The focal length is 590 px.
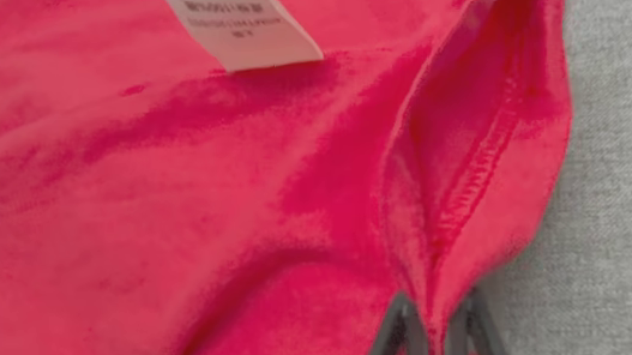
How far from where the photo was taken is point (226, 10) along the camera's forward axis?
15.2 cm

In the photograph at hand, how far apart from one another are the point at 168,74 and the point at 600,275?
143mm

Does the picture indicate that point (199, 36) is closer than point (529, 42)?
No

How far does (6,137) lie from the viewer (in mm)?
196

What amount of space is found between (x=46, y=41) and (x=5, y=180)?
0.240ft

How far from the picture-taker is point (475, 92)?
131mm

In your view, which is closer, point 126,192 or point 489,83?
point 489,83

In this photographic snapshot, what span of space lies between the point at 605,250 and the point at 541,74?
0.137ft

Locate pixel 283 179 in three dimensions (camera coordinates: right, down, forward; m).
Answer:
(-0.007, 0.001, 0.143)

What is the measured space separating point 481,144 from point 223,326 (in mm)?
71

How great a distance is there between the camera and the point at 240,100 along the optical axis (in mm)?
170

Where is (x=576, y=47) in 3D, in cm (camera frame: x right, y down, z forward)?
(7.0, -3.5, 15.1)

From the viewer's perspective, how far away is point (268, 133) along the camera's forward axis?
16.1cm

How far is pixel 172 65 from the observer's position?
0.662ft

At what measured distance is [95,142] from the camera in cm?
18.0

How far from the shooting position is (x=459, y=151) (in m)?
0.128
